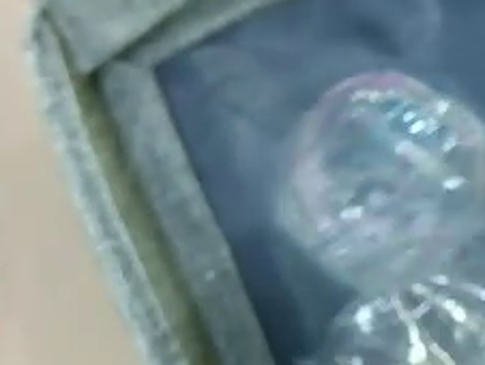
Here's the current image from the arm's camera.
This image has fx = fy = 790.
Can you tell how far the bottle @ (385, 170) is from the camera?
about 34.4cm
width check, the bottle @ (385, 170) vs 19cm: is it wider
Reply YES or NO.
NO
